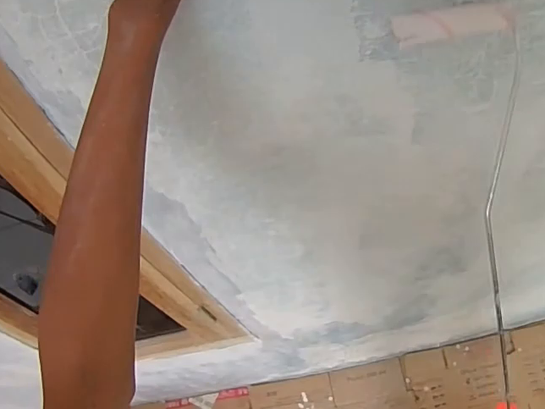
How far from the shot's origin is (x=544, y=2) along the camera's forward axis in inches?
16.77

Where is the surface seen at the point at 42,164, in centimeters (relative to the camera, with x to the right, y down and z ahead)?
(-27.0, -4.6, 56.0)

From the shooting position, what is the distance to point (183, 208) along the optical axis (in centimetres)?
68.7

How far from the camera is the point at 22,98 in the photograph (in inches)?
18.77

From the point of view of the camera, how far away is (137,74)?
0.345m

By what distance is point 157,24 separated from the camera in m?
0.358

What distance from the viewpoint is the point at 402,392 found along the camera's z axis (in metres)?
1.482

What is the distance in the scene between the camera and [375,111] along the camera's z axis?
55.8 centimetres

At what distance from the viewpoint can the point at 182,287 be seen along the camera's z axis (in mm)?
920

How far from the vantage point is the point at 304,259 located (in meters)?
0.857
